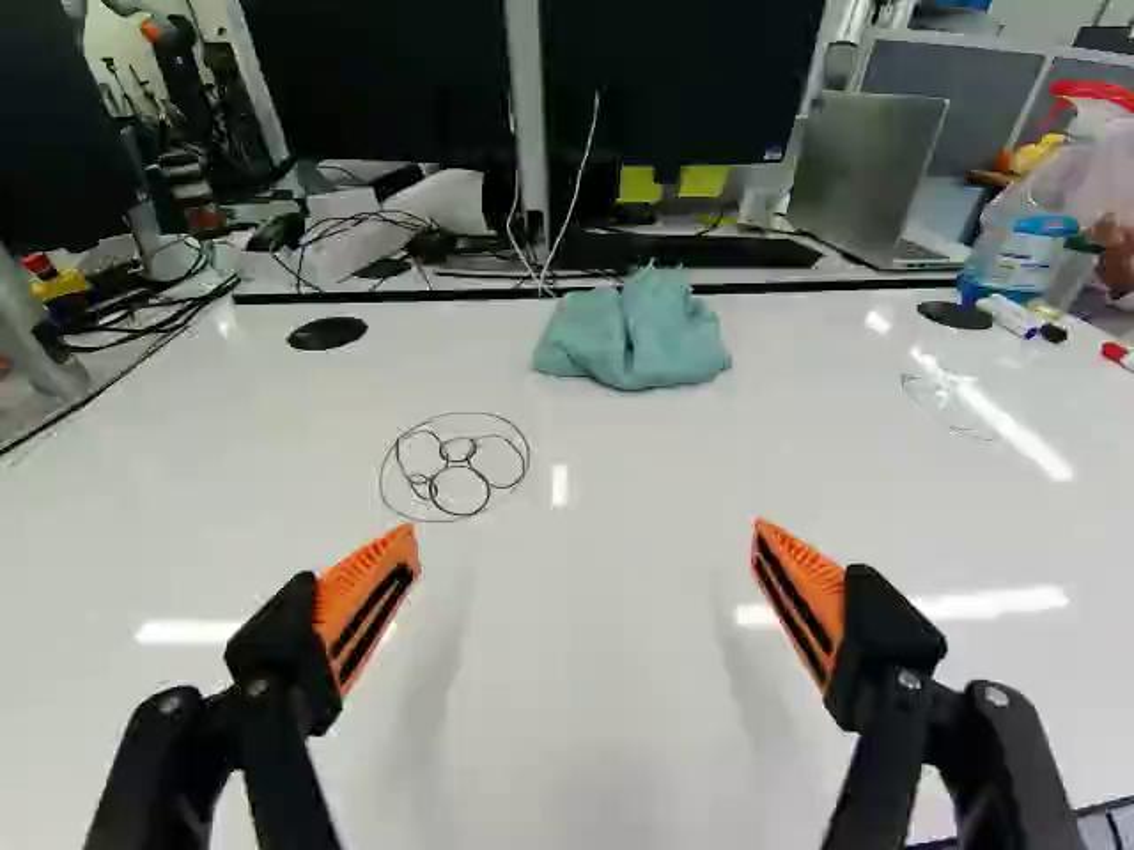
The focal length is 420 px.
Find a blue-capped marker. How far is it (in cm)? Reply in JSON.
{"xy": [1007, 314], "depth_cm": 54.6}
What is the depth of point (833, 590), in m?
0.129
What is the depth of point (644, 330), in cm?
45.9
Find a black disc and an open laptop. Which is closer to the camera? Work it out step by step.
Black disc: at (325, 332), depth ≈ 51.3 cm
Open laptop: at (869, 169), depth ≈ 64.6 cm
Comparison: 51.3 < 64.6
Closer: black disc
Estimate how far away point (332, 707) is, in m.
0.121
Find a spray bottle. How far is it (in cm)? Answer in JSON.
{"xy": [1014, 247], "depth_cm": 55.3}
